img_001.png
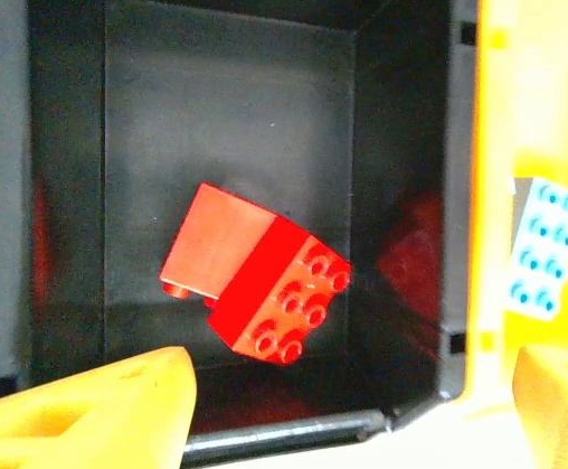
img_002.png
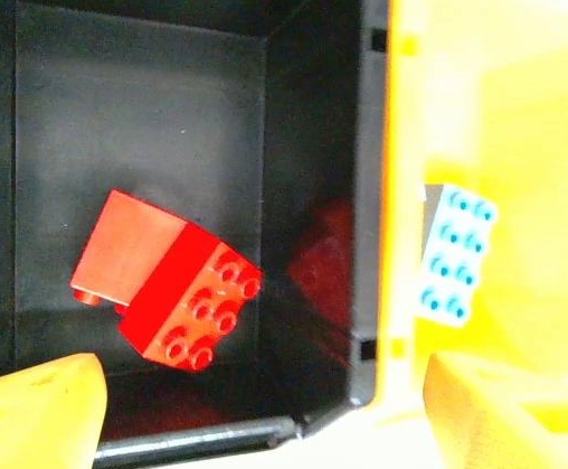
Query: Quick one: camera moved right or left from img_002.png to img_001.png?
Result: left
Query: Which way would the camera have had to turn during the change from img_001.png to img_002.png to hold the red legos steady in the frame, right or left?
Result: left
